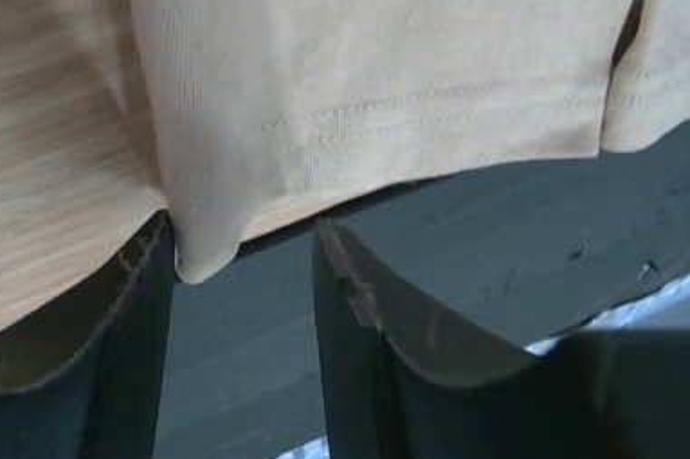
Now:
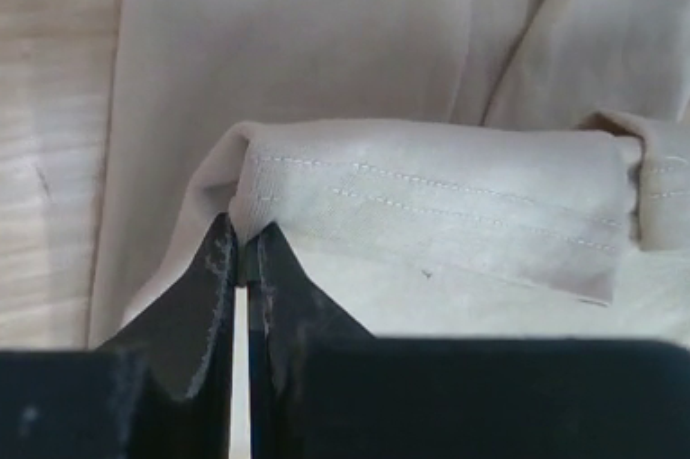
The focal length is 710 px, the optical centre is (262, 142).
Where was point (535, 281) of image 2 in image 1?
moved
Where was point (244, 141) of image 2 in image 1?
moved
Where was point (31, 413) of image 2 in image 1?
on the gripper
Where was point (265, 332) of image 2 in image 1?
on the gripper
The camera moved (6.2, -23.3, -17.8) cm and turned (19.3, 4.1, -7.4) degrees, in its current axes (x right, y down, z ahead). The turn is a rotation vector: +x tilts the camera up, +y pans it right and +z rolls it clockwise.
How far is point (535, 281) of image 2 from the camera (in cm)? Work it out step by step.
Match in image 1: it moved, so can't triangulate
Depth ≈ 18.4 cm
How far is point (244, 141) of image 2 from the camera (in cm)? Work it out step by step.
Match in image 1: it moved, so can't triangulate
Depth ≈ 15.5 cm
